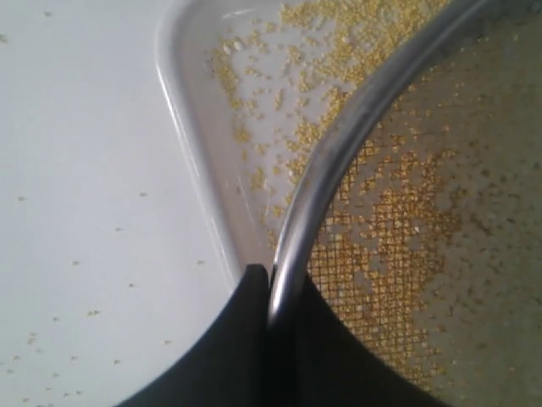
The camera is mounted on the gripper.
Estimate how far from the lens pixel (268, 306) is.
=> 9.5 centimetres
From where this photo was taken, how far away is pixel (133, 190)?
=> 17.0 centimetres
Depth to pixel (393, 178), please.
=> 17.0 centimetres
